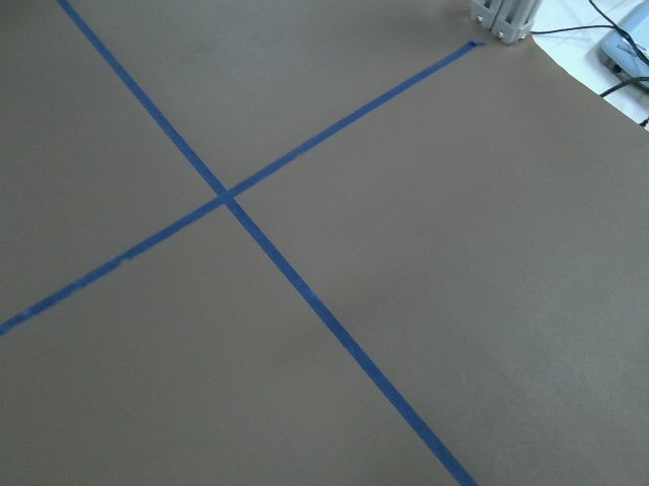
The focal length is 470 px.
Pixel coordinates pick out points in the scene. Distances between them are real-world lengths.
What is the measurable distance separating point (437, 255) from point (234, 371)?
19.7cm

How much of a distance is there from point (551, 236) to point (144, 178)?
1.240 feet

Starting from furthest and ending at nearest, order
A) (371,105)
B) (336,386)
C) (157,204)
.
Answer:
(371,105) > (157,204) > (336,386)

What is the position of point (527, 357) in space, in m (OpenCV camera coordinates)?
(0.161, 0.093, 0.374)

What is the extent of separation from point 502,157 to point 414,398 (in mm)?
258

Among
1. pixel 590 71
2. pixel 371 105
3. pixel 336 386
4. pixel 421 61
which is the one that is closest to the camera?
pixel 336 386

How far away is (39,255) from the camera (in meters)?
0.393

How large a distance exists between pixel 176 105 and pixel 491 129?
1.063 ft

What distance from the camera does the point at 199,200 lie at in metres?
0.426

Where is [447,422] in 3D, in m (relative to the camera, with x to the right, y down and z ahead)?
(0.091, 0.135, 0.348)

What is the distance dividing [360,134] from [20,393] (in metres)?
0.364

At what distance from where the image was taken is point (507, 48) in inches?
21.37

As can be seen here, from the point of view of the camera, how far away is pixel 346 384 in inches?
14.07

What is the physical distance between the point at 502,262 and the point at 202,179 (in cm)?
28.3

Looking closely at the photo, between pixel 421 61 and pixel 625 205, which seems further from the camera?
pixel 421 61

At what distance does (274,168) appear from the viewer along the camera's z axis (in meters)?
0.448

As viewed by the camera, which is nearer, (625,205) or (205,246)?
(205,246)

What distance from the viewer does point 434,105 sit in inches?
19.56

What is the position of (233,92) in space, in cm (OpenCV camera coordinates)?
(-9.6, -15.6, 49.1)

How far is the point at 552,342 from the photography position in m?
0.381

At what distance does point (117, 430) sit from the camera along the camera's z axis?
33.3 cm

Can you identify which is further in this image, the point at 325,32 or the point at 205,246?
the point at 325,32

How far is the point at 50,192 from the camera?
42.2 centimetres
